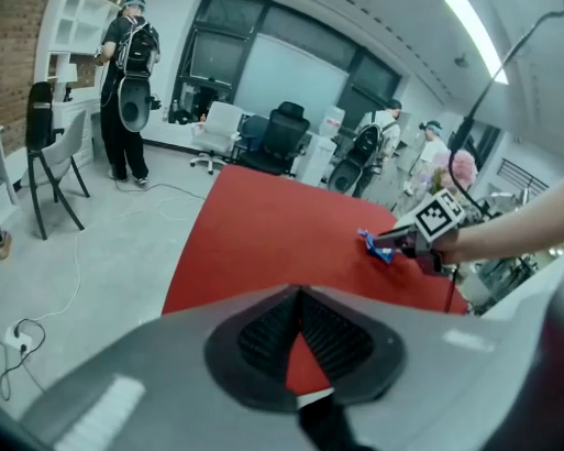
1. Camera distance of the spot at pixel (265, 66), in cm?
Approximately 187.8 cm.
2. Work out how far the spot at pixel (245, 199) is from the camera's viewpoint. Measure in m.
Approximately 0.430 m.
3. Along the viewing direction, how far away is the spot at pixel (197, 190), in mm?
Approximately 1688 mm.
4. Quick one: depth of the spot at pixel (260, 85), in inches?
Approximately 80.9 in.
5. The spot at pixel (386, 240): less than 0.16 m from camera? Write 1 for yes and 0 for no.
0
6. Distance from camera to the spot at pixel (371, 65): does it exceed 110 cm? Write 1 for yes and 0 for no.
1
